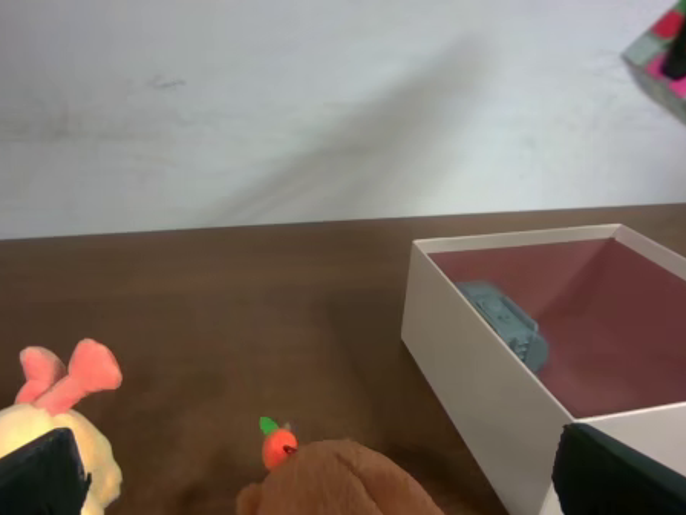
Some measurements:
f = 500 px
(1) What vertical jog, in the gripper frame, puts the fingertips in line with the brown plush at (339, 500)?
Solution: 87 mm down
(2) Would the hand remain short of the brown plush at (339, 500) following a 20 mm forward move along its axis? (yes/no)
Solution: yes
